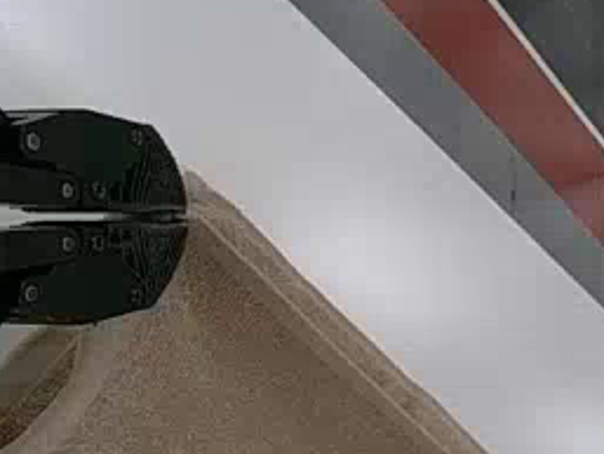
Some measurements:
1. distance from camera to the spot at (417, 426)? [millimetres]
328 mm
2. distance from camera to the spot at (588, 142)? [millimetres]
2960 mm
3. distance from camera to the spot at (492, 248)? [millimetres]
458 mm
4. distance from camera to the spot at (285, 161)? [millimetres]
337 mm
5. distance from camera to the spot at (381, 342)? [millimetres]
341 mm
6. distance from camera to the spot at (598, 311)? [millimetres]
553 mm
